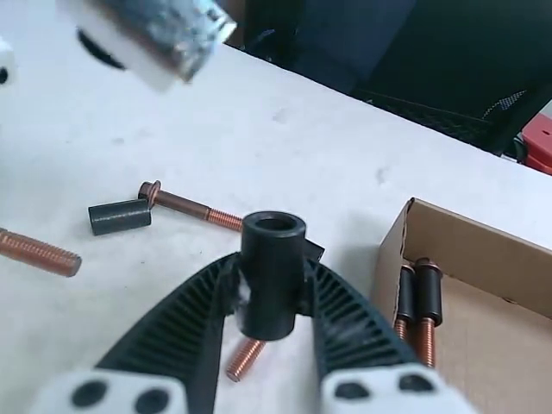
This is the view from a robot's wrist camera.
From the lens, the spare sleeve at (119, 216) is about 24 centimeters away.
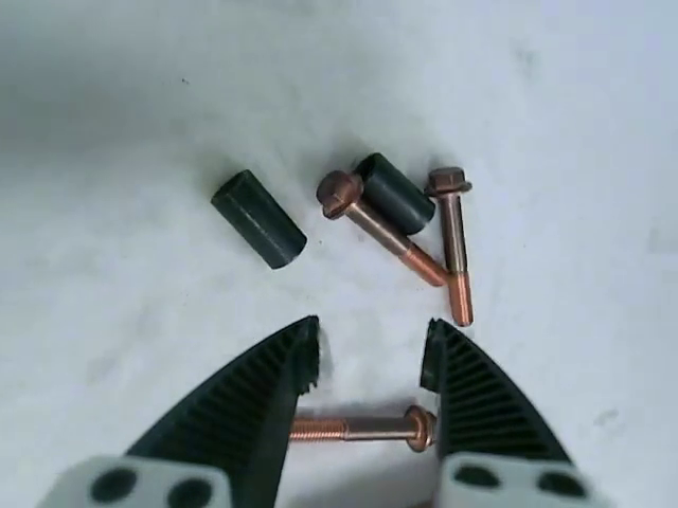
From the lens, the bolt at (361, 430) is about 21 centimeters away.
